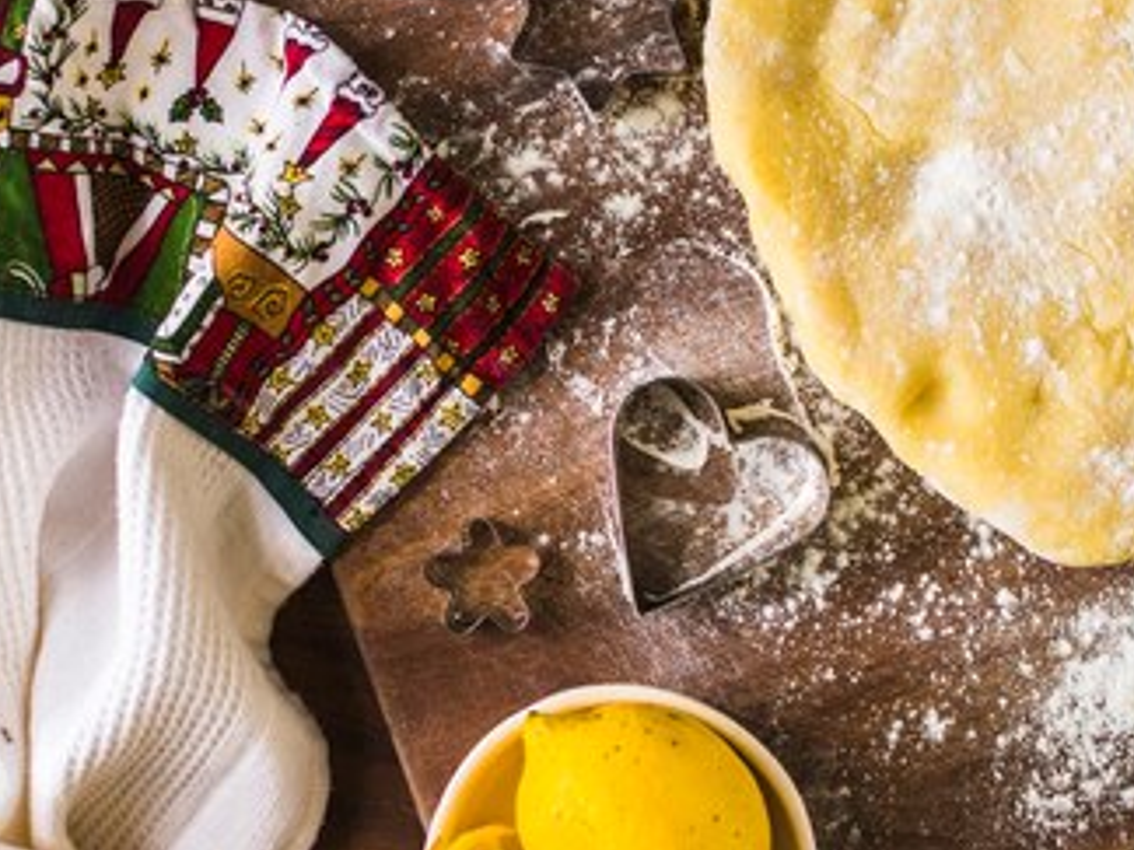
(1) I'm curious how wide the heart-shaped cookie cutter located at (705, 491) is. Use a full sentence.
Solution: To fit around the heart-shaped cookie cutter located at (705, 491), the fingers should spread 2.1 in.
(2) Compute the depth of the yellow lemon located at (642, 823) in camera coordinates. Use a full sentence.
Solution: The yellow lemon located at (642, 823) sits 29.7 in from the camera.
